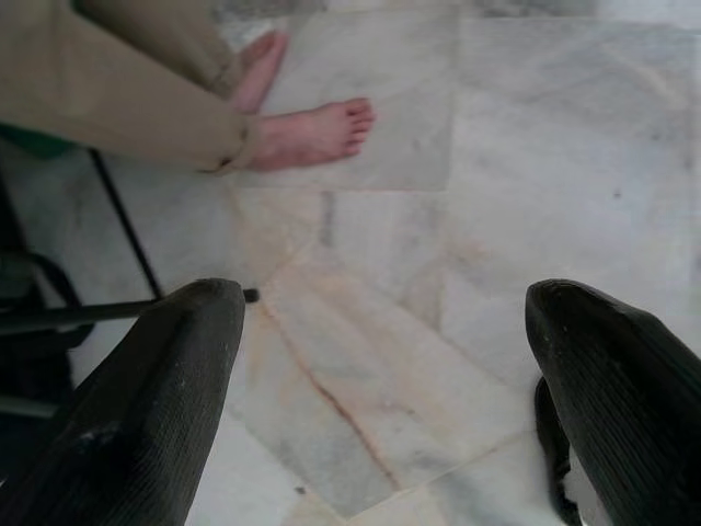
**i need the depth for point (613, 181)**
I'd estimate 63.3cm.

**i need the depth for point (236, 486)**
I'd estimate 71.5cm.

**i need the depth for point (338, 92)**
I'd estimate 77.8cm.

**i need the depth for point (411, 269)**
I'd estimate 69.2cm.

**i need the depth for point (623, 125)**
I'd estimate 64.0cm.

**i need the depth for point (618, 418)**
I'd estimate 6.7cm.

